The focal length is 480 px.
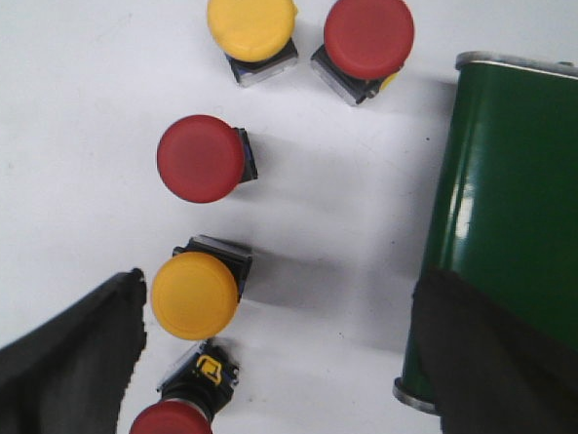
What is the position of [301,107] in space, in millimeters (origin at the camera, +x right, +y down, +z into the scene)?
(7, -64, 275)

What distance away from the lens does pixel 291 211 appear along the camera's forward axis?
0.280 metres

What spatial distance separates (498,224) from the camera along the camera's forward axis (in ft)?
0.693

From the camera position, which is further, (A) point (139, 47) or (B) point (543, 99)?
(A) point (139, 47)

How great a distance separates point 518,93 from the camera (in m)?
0.206

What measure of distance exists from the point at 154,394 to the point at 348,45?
226 millimetres

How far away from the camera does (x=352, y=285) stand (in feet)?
0.929

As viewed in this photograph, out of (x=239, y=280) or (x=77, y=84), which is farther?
(x=77, y=84)

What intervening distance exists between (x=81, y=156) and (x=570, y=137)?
0.834 ft

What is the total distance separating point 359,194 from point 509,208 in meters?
0.088

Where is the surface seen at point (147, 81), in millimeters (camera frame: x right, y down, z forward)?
(-83, -79, 276)

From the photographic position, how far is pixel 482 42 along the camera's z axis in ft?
0.891

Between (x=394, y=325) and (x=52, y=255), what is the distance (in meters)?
0.206

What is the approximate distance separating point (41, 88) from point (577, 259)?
29.3 centimetres

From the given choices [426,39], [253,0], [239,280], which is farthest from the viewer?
[426,39]

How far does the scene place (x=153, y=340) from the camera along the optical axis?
0.288 m

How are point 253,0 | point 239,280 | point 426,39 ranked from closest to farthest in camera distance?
point 253,0 < point 239,280 < point 426,39

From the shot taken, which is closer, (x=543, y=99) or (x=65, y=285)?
(x=543, y=99)

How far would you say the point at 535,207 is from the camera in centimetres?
21.0

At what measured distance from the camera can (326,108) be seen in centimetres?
27.5

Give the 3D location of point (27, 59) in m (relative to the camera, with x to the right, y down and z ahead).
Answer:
(-0.153, -0.092, 0.276)

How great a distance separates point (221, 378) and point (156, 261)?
0.255ft

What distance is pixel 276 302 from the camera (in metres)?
0.284
